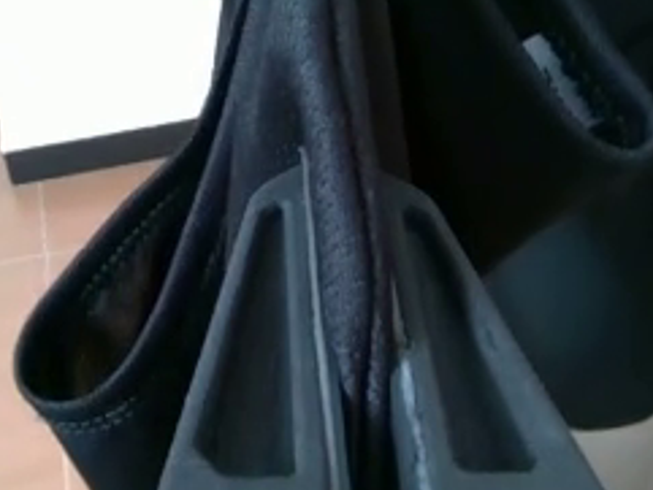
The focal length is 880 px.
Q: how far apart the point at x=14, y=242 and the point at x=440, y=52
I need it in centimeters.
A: 172.9cm
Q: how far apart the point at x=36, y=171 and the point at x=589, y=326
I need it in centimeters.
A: 150.5cm
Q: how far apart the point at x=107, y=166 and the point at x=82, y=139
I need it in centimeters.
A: 8.5cm
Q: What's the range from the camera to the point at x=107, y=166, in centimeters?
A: 195.0cm
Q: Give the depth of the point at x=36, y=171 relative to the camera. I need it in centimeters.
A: 190.1cm
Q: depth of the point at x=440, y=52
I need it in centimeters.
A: 15.6cm
